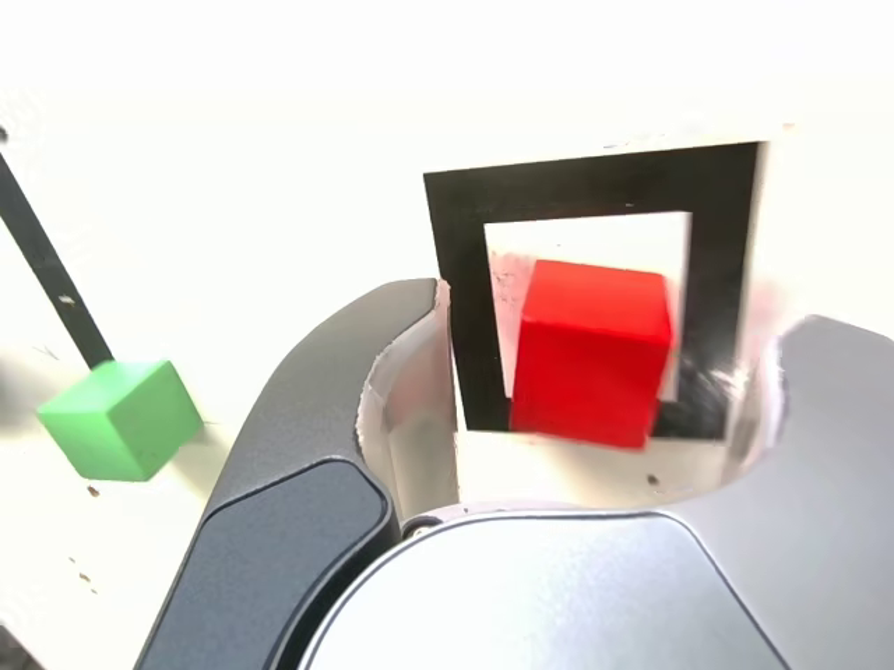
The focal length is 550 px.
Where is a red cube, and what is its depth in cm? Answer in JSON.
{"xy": [590, 348], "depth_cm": 14.7}
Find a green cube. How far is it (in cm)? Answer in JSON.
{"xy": [120, 416], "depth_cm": 22.4}
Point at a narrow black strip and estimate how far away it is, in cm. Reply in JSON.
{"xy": [49, 265], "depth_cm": 23.8}
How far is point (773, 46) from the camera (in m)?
0.134
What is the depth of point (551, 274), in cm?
17.0
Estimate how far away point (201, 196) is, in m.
0.199
